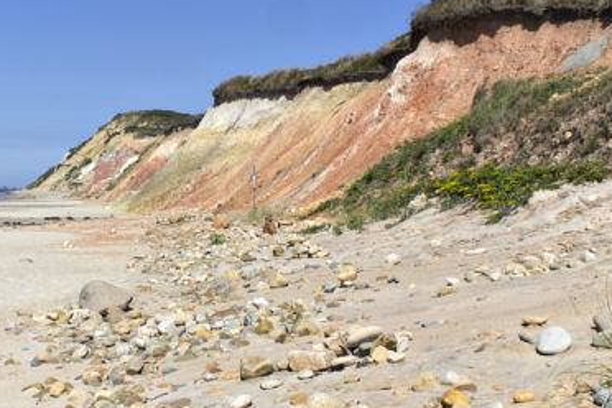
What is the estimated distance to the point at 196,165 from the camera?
1749 inches

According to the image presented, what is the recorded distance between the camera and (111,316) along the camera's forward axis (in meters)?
10.7

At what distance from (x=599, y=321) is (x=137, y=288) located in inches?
356

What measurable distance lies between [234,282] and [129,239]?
1274 centimetres

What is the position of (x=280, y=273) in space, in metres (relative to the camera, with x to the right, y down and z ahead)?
(-0.47, 1.17, 12.51)

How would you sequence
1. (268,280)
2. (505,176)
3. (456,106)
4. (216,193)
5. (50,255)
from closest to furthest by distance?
(268,280) < (505,176) < (50,255) < (456,106) < (216,193)

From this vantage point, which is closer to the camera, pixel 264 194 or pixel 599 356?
pixel 599 356

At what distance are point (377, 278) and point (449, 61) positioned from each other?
695 inches

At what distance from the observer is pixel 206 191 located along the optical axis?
130ft

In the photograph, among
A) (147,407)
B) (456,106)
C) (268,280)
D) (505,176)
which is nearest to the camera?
(147,407)

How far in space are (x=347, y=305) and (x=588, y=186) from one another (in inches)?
215

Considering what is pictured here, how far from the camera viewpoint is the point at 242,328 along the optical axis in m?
9.04

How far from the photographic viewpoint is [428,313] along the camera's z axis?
26.9 ft

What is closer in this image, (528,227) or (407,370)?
(407,370)

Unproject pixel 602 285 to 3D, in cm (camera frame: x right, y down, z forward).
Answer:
(282, 76, 759)

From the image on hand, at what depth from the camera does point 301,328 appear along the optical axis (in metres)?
8.29

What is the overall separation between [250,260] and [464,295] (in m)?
6.94

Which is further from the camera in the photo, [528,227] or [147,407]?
[528,227]

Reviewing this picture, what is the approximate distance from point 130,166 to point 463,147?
183 feet

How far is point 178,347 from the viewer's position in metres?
8.67

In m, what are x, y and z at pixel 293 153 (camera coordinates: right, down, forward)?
(-0.64, -2.34, 33.54)

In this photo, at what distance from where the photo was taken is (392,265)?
458 inches

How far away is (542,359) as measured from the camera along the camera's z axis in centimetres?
589
